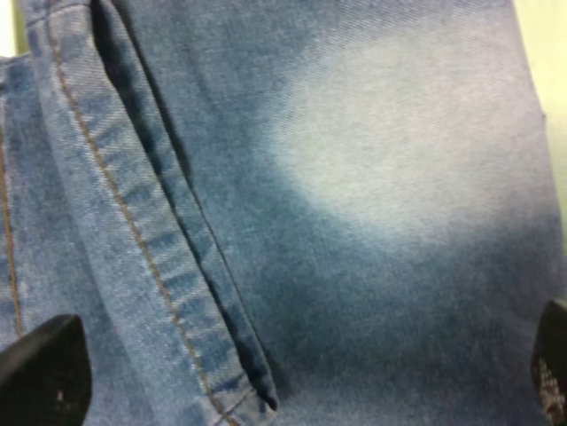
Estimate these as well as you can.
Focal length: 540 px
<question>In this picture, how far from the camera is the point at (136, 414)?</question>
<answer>22.2 cm.</answer>
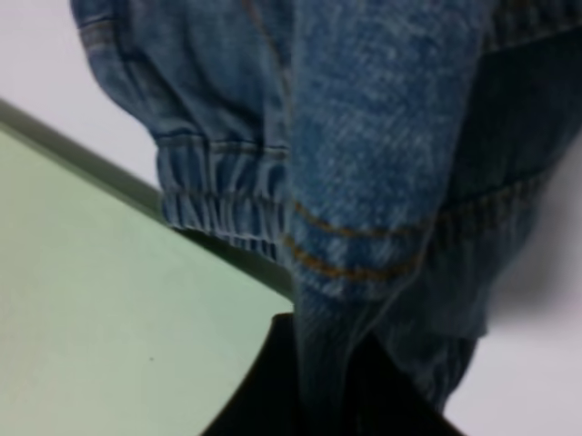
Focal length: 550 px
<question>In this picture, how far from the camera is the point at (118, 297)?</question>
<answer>28.9 cm.</answer>
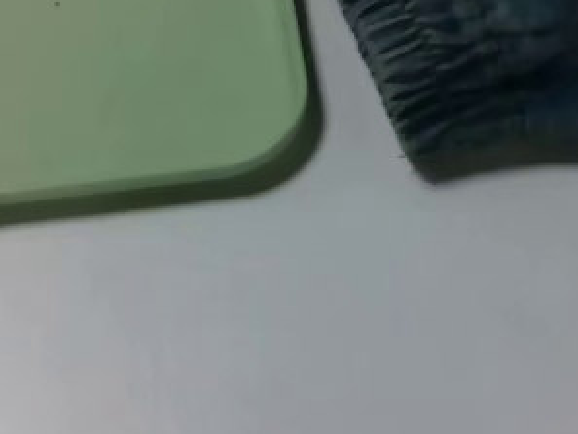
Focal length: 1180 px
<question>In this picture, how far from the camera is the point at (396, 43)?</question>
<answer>39.4 cm.</answer>
